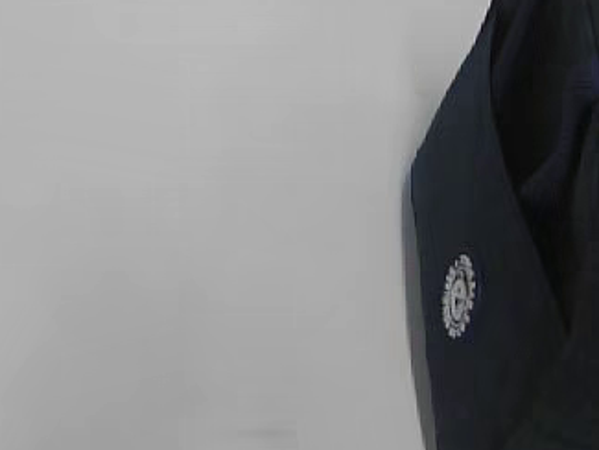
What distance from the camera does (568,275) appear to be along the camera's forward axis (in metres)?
0.326

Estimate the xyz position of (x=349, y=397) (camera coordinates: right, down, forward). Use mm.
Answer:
(24, 81, 443)

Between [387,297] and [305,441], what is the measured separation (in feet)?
0.297

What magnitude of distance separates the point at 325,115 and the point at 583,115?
10.24 inches

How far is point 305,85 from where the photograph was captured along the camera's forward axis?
0.595m

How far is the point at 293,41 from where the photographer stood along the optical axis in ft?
2.055

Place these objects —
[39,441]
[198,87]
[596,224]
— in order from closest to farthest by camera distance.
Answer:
[596,224]
[39,441]
[198,87]

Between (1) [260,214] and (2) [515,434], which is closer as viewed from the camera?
(2) [515,434]

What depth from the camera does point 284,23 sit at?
64.1 cm

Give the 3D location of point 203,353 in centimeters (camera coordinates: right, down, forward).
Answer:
(-4.8, 6.3, 46.1)

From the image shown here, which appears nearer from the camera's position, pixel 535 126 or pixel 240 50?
pixel 535 126

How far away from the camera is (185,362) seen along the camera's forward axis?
0.458m

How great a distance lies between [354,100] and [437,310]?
0.184 metres

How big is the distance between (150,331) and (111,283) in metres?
0.039

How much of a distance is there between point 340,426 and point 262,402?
0.126 ft

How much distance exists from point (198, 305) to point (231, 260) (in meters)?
0.033

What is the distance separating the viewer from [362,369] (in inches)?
17.81

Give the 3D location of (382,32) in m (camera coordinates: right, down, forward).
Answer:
(0.059, -0.136, 0.629)

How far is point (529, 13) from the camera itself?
1.293 ft

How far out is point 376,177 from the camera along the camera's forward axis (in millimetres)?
537

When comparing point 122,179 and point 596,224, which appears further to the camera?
point 122,179

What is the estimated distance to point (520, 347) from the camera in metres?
0.350

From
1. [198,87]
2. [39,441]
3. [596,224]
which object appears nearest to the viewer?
[596,224]
